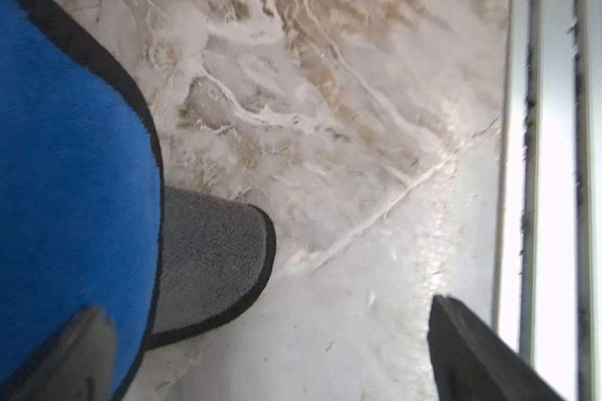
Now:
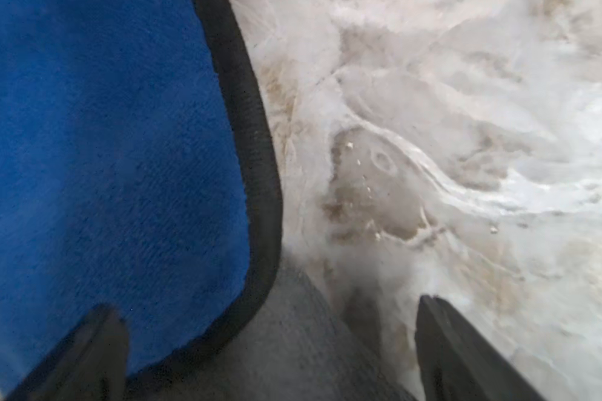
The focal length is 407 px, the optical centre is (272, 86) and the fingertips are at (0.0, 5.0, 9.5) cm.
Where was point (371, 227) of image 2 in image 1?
[199, 122]
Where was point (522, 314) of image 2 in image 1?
[257, 169]
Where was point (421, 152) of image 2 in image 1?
[230, 92]
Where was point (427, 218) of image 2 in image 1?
[226, 121]
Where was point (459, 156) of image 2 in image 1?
[246, 97]
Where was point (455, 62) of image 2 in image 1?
[253, 58]
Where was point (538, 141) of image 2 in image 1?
[279, 96]
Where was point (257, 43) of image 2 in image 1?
[168, 31]
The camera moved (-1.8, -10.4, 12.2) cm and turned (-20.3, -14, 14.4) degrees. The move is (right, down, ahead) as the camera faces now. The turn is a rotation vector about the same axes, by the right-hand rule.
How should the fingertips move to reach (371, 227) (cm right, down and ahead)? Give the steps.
Match in image 1: (199, 122)
Lens distortion: small
With the camera's turn undone = (199, 122) rotated by (20.3, 14, -14.4) degrees = (291, -19)
Shift in y = -19 - 227 = -246 px
Pixels from centre = -19 - 86 = -105 px
Depth = (focal length × move down - pixels from centre × move ahead) / shift = (407 × (-10.4) - (-105) × 12.2) / (-246) = (-4232.8 - (-1281)) / (-246) = -2951.8 / (-246) = 12.0 cm
Right of the camera ≈ 2.9 cm
Down from the camera ≈ 3.9 cm
From the fingertips = (right, down, depth) - fingertips = (2.9, 3.9, 12.0) - (0.0, 5.0, 9.5) = (2.9, -1.1, 2.5) cm
Between the fingers? no
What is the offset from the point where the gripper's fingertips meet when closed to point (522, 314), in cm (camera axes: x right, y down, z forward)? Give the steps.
Match in image 1: (257, 169)
Lens distortion: small
With the camera's turn undone = (257, 169) rotated by (20.3, 14, -14.4) degrees = (361, 12)
Shift in y = 12 - 314 = -302 px
Pixels from centre = 12 - 86 = -74 px
Depth = (focal length × move down - pixels from centre × move ahead) / shift = (407 × (-10.4) - (-74) × 12.2) / (-302) = (-4232.8 - (-902.8)) / (-302) = -3330 / (-302) = 11.0 cm
Right of the camera ≈ 6.8 cm
Down from the camera ≈ 5.8 cm
From the fingertips = (right, down, depth) - fingertips = (6.8, 5.8, 11.0) - (0.0, 5.0, 9.5) = (6.8, 0.8, 1.5) cm
Between the fingers? no
